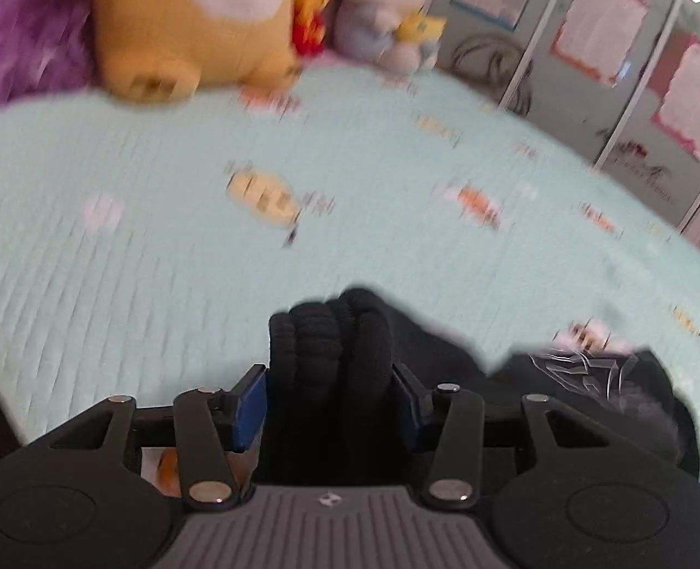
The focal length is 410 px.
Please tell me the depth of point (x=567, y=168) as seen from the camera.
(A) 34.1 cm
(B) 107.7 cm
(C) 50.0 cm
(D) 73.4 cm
(B) 107.7 cm
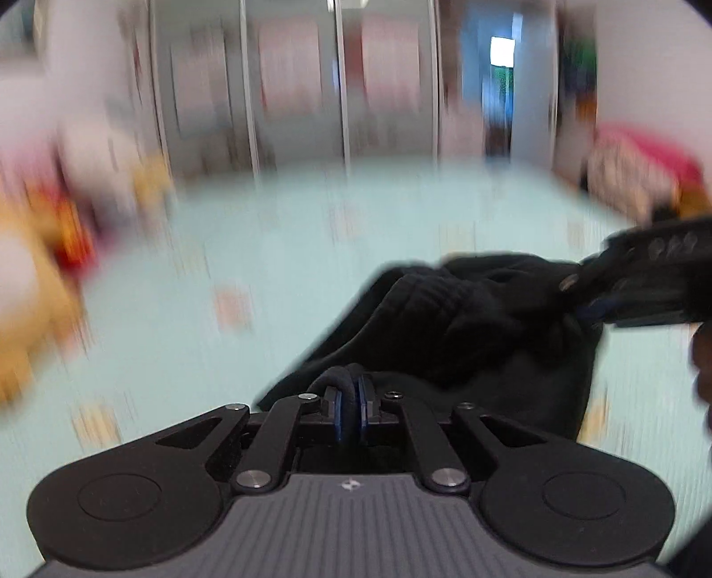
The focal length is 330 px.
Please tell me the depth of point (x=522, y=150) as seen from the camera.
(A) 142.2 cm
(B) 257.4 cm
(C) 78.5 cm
(B) 257.4 cm
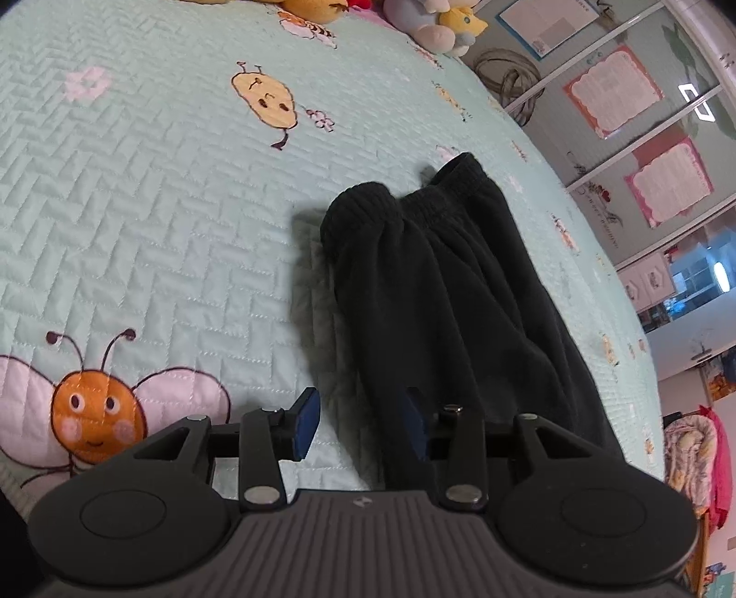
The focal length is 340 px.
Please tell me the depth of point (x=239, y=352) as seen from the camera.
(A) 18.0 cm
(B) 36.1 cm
(A) 18.0 cm
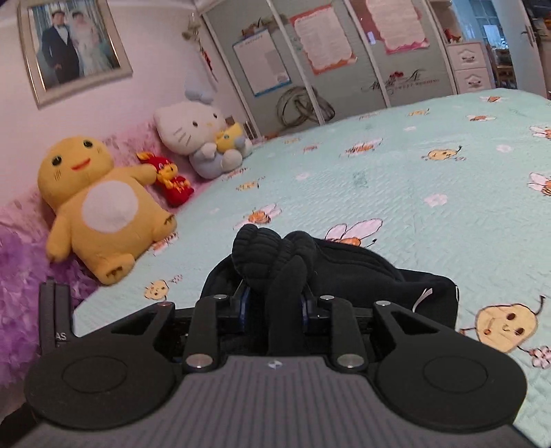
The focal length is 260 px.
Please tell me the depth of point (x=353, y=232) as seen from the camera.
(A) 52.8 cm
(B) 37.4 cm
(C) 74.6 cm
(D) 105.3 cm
(A) 52.8 cm
